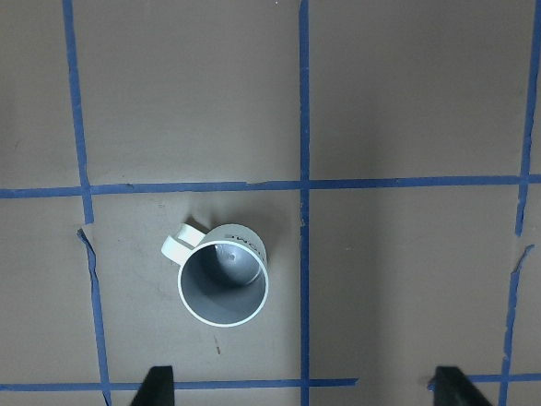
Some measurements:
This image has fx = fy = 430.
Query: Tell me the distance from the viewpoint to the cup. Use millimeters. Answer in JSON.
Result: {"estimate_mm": 486}
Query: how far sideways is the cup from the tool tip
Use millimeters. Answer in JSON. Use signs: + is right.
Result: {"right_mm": -65}
